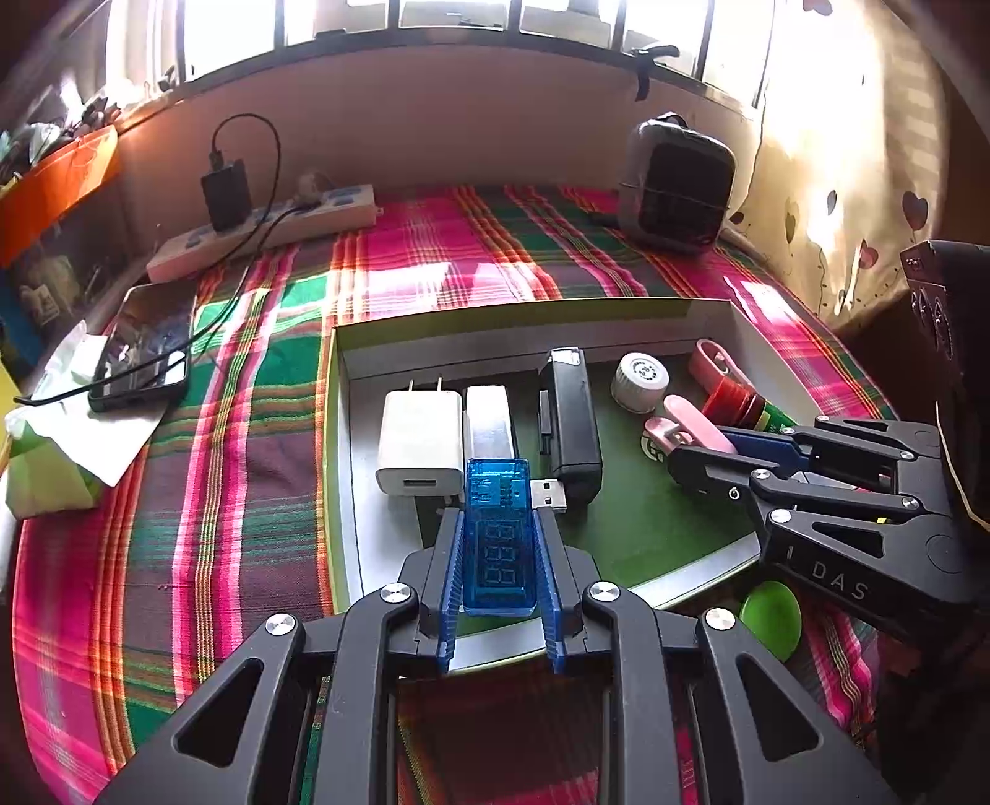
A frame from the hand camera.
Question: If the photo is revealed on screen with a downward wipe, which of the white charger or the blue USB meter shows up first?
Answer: the white charger

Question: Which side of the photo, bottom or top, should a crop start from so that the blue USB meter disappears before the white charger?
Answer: bottom

